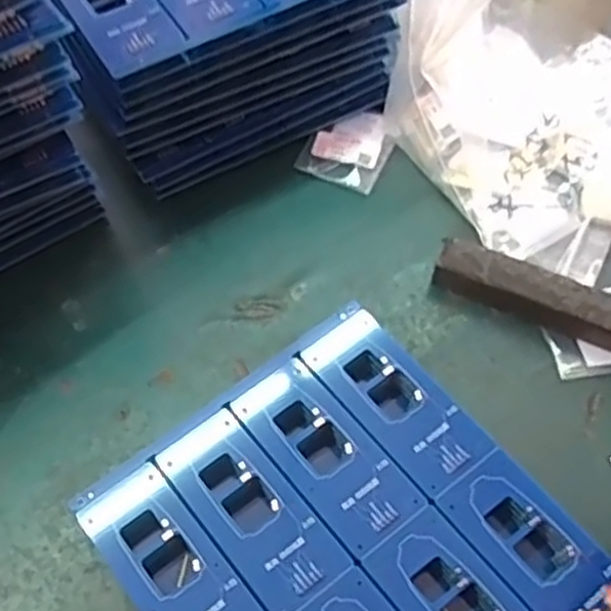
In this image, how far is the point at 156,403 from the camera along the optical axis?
357mm

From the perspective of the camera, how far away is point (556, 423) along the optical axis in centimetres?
35.5

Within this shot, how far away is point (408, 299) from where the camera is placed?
1.283 feet

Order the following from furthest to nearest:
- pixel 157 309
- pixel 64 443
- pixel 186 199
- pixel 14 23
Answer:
pixel 186 199
pixel 157 309
pixel 64 443
pixel 14 23

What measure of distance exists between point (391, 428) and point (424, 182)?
155 millimetres

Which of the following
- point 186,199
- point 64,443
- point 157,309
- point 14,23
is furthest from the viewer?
point 186,199

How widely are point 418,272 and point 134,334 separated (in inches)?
5.90

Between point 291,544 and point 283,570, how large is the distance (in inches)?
0.44

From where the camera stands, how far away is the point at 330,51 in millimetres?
421

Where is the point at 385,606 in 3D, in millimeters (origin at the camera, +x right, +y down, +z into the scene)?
(32, 121, 292)

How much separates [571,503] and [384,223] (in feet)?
0.565

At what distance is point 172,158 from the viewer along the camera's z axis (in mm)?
408

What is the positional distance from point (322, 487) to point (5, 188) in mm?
200

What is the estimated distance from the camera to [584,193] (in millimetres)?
416

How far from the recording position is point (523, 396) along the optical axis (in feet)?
1.187

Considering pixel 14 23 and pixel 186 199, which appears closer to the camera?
pixel 14 23

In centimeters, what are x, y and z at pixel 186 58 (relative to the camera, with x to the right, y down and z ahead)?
(-5.8, -11.6, 37.3)

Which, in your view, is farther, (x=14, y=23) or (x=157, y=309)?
(x=157, y=309)

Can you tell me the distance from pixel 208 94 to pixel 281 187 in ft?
0.207

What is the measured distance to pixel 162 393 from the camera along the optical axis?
36.0cm

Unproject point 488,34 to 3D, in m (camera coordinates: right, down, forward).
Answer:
(0.105, -0.155, 0.466)

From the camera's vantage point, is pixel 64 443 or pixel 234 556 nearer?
pixel 234 556

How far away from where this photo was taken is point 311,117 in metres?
0.443
